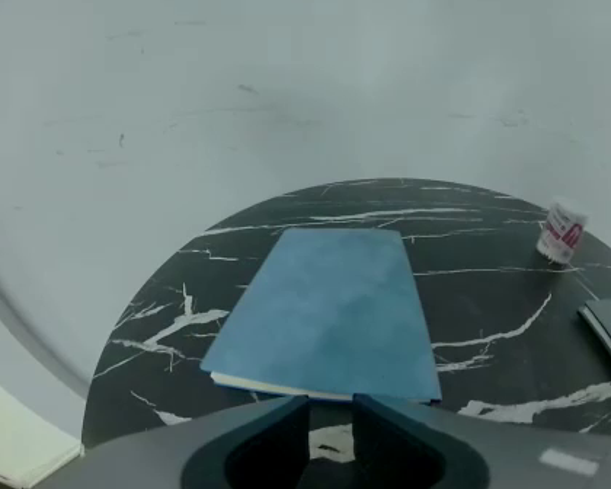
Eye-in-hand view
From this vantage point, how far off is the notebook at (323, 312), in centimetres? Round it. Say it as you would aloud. Eighteen centimetres
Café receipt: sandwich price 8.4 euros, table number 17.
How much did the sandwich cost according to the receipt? The sandwich cost 8.4 euros.
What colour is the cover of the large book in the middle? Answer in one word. Blue
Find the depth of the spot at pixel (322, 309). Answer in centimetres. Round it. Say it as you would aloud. Eighteen centimetres
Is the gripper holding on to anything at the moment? No, nothing is gripped
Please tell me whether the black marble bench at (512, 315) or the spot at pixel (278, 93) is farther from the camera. The spot at pixel (278, 93)
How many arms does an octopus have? An octopus has eight arms.
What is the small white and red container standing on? The dark marble-patterned table
